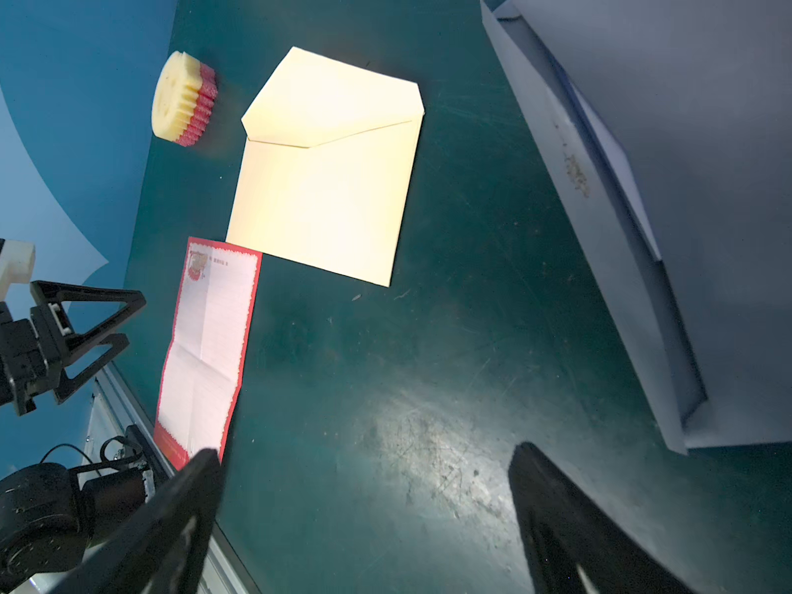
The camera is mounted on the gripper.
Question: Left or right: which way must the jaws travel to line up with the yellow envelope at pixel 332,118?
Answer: left

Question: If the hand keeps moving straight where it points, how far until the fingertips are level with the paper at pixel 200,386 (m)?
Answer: 0.215 m

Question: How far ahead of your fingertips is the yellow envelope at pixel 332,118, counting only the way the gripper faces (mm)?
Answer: 226 mm

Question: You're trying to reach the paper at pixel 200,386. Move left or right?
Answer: left

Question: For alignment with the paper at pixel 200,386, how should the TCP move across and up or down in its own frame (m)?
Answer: left by 0.172 m; down by 0.174 m

